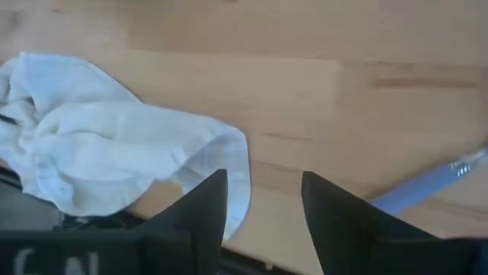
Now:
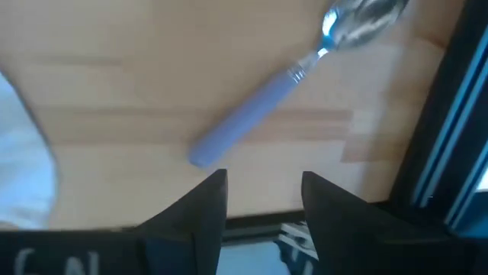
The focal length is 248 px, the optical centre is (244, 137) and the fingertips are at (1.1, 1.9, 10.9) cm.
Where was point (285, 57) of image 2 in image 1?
[451, 151]
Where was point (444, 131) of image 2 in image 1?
out of view
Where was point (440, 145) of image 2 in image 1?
out of view
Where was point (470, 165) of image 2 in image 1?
out of view
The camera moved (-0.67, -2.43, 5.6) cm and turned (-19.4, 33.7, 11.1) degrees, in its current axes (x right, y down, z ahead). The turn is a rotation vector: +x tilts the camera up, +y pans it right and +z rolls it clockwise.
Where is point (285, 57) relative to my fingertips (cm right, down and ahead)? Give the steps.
Same point in image 1: (451, 151)
Lens distortion: small, but the shift is too small to rely on once the turn is undone
Depth ~ 15.9 cm
Right of the camera = (x - centre x) * depth / focal length = (285 - 244) * 15.9 / 248 = 2.6 cm
Down from the camera = (y - centre y) * depth / focal length = (57 - 137) * 15.9 / 248 = -5.1 cm
From the fingertips = (right, down, depth) - fingertips = (2.6, -5.1, 15.9) - (1.1, 1.9, 10.9) = (1.5, -7.0, 5.0) cm
Between the fingers? no
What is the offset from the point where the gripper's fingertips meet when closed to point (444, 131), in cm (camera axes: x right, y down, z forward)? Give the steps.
Same point in image 1: out of view, so can't triangulate
Depth ~ 19.6 cm
Right of the camera ~ 16.1 cm
Down from the camera ~ -0.5 cm
From the fingertips = (right, down, depth) - fingertips = (16.1, -0.5, 19.6) - (1.1, 1.9, 10.9) = (15.0, -2.4, 8.7) cm
Between the fingers? no
